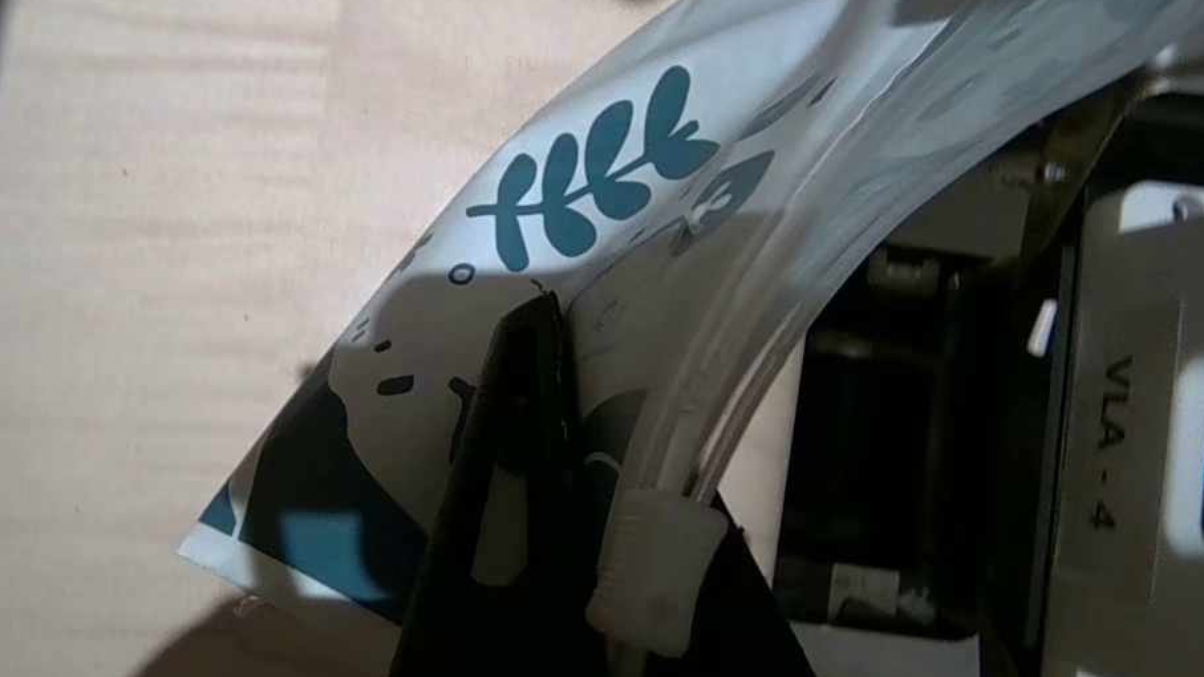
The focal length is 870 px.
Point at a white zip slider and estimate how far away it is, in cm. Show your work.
Position in the image: (649, 575)
Edge pixels: (626, 645), (678, 494)
Apparent size = √((678 − 626)² + (645 − 494)²) = 160 px
Real size ≈ 1.4 cm
Depth = focal length × real size ÷ apparent size = 870 × 1.4 ÷ 160 = 7.6 cm
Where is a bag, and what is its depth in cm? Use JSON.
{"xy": [620, 158], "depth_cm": 13.8}
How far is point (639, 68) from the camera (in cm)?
14.2
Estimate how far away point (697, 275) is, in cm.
9.4
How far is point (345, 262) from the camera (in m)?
0.201
